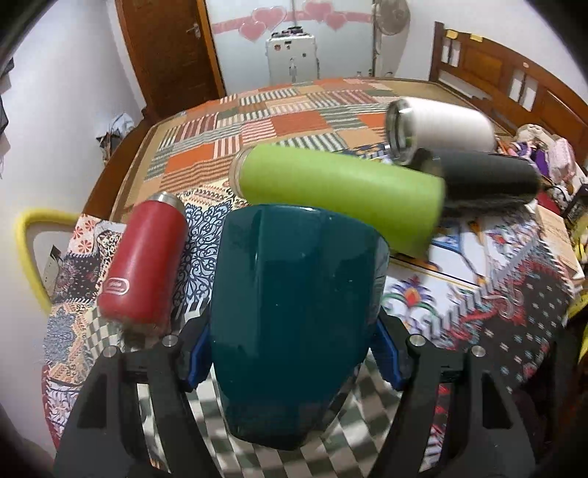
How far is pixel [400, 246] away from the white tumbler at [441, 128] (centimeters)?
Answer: 14.5
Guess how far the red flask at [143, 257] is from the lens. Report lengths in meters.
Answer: 0.139
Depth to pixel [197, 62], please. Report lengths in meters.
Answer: 1.713
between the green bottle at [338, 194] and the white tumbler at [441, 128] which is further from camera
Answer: white tumbler
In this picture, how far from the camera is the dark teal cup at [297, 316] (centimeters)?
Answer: 6.4
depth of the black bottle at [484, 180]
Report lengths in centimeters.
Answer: 14.8
